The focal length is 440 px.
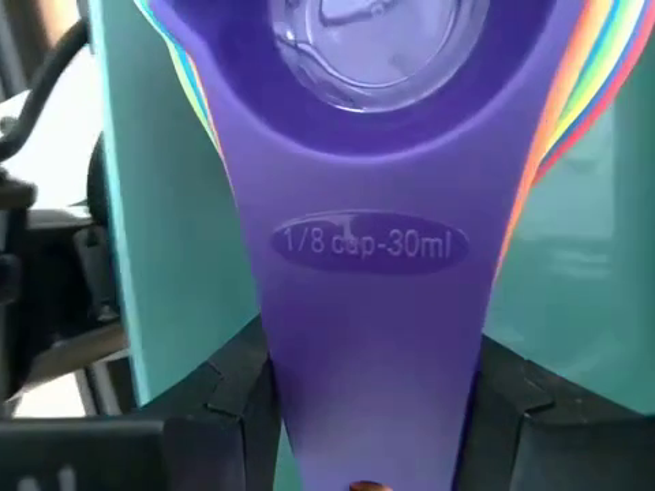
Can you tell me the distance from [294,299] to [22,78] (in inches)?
9.08

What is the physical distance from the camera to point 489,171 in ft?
0.181

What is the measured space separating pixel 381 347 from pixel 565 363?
0.432ft

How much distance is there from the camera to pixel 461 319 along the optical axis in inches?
2.59

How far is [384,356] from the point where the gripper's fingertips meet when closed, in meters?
0.039

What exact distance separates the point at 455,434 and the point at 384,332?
0.024 metres

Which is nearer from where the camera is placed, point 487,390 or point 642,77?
point 487,390

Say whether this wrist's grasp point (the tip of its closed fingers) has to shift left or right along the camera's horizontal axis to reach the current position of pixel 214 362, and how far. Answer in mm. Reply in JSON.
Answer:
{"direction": "left", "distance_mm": 24}

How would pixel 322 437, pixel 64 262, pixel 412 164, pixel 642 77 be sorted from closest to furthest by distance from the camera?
1. pixel 412 164
2. pixel 322 437
3. pixel 64 262
4. pixel 642 77

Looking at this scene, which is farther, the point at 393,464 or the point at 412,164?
the point at 393,464

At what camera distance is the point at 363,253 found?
0.063 metres

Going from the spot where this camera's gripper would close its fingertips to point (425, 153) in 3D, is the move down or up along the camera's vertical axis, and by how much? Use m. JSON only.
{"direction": "up", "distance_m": 0.032}

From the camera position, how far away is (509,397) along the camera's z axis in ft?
0.204

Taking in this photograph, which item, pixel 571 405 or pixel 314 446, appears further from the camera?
pixel 314 446

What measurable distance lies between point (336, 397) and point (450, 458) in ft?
0.077

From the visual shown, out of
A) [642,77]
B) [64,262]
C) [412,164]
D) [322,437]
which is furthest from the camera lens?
[642,77]

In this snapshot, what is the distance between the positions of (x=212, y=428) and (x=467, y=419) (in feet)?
0.149

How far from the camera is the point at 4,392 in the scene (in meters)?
0.109

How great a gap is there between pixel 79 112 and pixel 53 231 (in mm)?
119

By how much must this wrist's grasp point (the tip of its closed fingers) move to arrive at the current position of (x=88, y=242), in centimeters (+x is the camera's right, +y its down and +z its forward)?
(-7.2, -2.1, 1.1)

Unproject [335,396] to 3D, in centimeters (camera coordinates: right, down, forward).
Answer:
(0.1, 2.6, 7.7)

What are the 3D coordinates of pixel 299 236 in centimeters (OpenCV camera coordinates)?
(-0.4, -0.1, 6.3)

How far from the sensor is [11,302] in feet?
0.347

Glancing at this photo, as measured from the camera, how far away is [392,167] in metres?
0.056

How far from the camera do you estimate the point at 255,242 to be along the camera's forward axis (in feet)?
0.212

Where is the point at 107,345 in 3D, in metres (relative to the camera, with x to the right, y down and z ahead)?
(-0.073, 0.033, 0.143)

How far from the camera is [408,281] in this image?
0.064 metres
